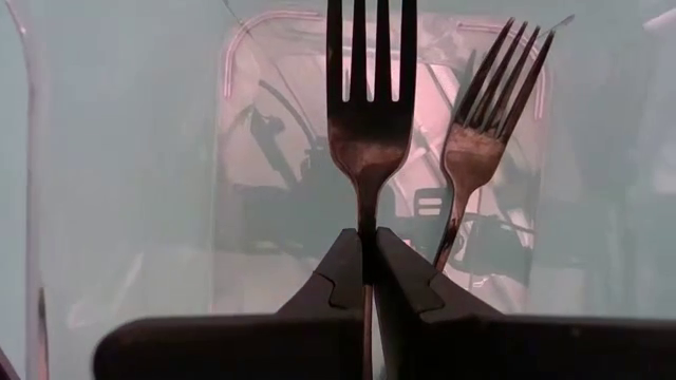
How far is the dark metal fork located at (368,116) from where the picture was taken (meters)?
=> 0.100 m from the camera.
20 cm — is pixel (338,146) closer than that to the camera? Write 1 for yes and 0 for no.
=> 1
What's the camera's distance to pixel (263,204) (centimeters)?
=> 16.2 cm or so.
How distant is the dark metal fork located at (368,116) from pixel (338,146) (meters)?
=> It comes to 0.012 m.
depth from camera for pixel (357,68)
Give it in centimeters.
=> The depth is 9.9 cm.
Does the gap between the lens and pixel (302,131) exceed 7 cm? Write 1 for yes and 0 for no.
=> 1
